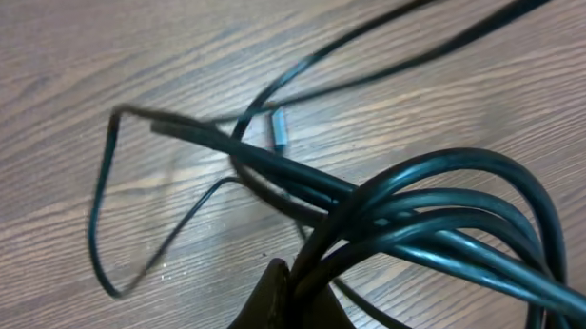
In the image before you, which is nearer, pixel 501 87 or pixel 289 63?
pixel 289 63

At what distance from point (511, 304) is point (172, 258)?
350 millimetres

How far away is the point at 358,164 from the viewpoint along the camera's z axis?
0.32 meters

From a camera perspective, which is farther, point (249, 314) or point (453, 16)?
point (453, 16)

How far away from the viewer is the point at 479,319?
314 millimetres

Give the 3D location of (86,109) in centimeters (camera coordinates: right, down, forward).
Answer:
(-19.5, -5.1, 29.3)

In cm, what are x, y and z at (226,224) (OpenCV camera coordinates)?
(-6.3, 5.8, 29.6)

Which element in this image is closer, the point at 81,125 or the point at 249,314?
the point at 249,314

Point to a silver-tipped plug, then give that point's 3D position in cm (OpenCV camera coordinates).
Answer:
(278, 130), at (-1.5, -3.4, 31.0)

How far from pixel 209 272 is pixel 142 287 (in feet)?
0.20

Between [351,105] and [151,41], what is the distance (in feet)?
0.69

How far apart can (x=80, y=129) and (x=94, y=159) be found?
0.03 m

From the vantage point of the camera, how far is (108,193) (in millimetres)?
288

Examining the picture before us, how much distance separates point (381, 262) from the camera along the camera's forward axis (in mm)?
309

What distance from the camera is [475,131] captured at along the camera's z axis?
0.33 metres

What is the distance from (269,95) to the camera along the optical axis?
31.2 centimetres

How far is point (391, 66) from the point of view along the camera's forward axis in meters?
0.33

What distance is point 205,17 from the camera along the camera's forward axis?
0.31m
